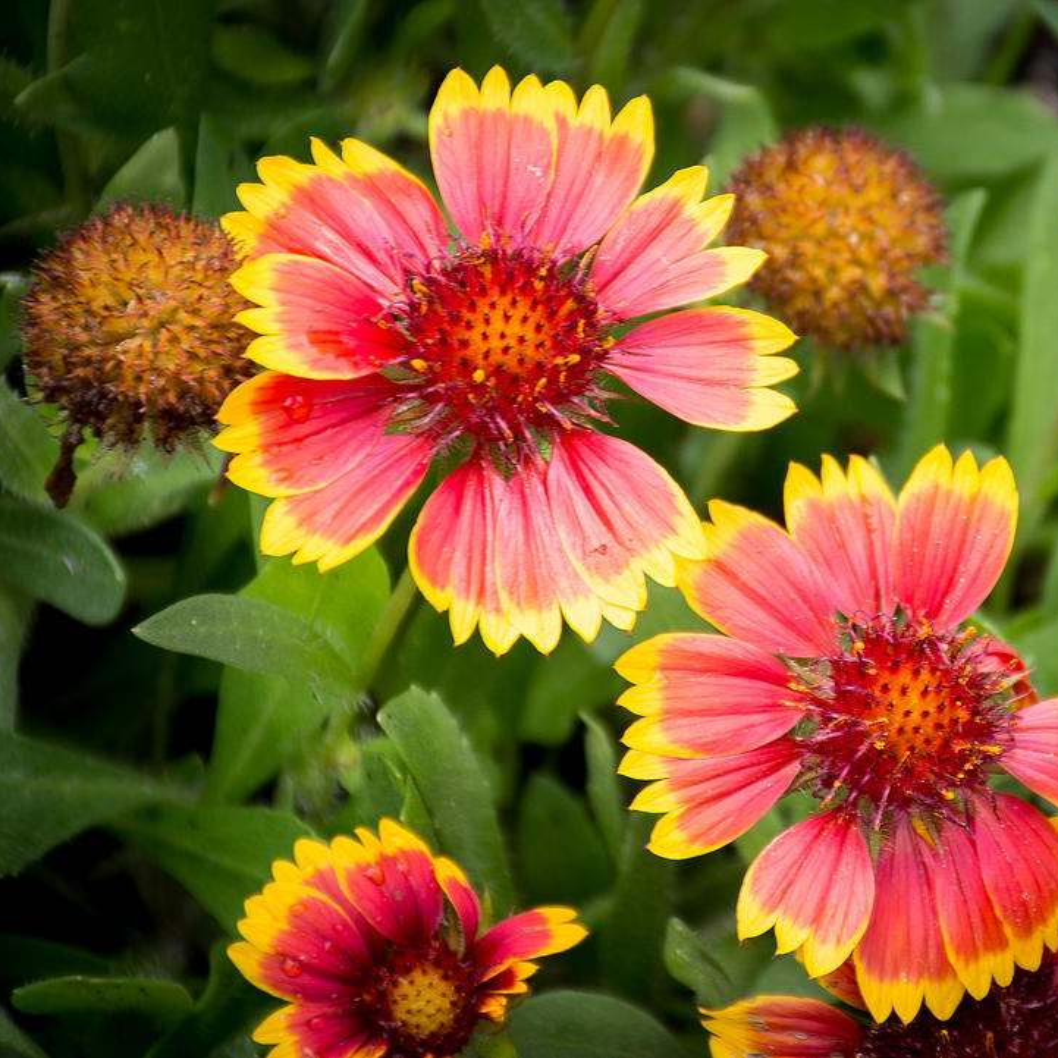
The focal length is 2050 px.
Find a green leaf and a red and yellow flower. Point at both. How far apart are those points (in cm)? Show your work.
Green leaf: pixel (451, 787), depth ≈ 24.3 cm
Red and yellow flower: pixel (493, 354), depth ≈ 23.5 cm
Offset across the image ≈ 5.1 cm
Depth offset = 24.3 − 23.5 = 0.8 cm
Straight-line distance = √(offset across the image² + depth offset²) = √(5.1² + 0.8²) = 5.2 cm
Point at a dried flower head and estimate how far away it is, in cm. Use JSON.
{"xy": [838, 234], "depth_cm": 26.9}
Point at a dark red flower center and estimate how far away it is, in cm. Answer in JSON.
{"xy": [498, 348], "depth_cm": 23.5}
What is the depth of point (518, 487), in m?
0.23
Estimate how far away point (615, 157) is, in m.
0.25
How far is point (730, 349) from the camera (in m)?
0.24
